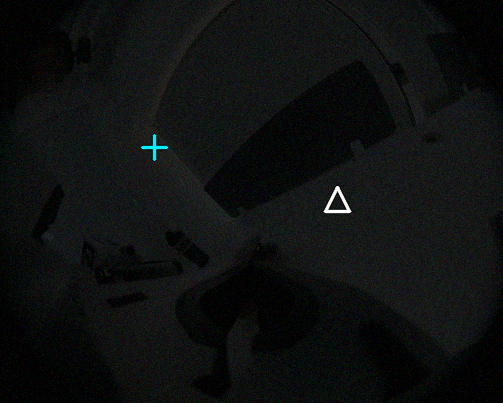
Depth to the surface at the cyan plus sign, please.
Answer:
70.4 cm.
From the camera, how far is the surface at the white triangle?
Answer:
24.8 cm.
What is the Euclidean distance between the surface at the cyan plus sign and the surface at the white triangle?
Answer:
112.4 cm.
